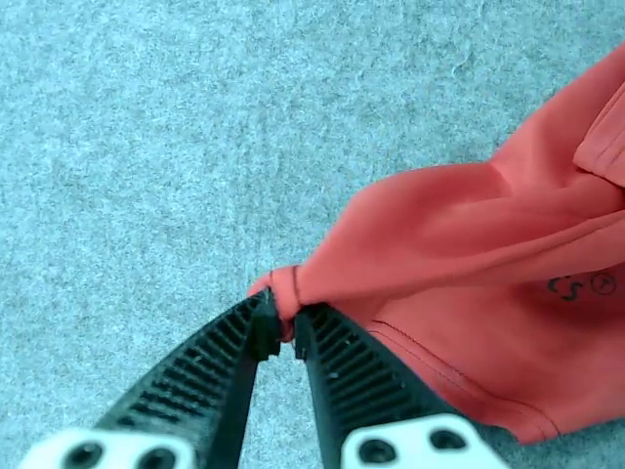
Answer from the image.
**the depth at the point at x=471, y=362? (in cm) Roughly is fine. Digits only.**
19

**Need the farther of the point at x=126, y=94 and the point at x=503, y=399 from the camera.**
point at x=126, y=94

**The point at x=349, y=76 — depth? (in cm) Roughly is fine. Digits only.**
27

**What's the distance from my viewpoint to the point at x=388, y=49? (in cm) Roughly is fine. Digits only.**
26

